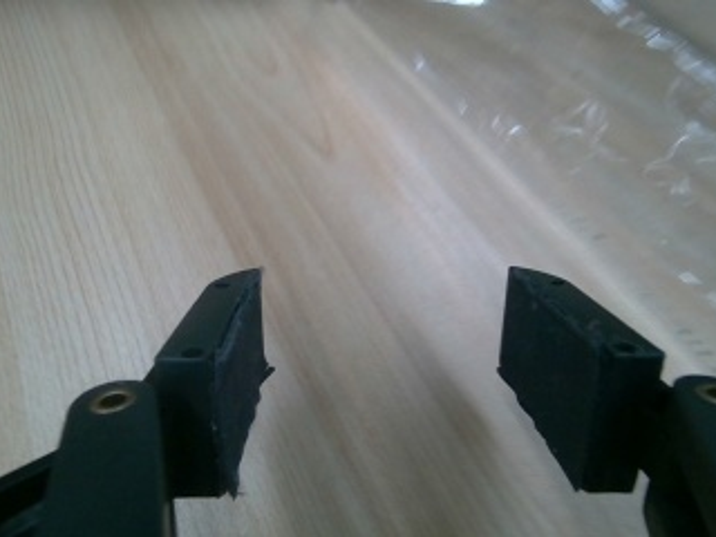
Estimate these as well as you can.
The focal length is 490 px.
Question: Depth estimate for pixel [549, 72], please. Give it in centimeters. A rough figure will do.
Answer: around 17cm

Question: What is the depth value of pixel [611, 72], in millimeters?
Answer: around 173mm

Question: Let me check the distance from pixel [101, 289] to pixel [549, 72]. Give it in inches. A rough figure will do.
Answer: around 6in

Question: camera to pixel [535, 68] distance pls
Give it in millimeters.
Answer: around 173mm

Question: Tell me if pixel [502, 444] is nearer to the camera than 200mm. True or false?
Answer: true

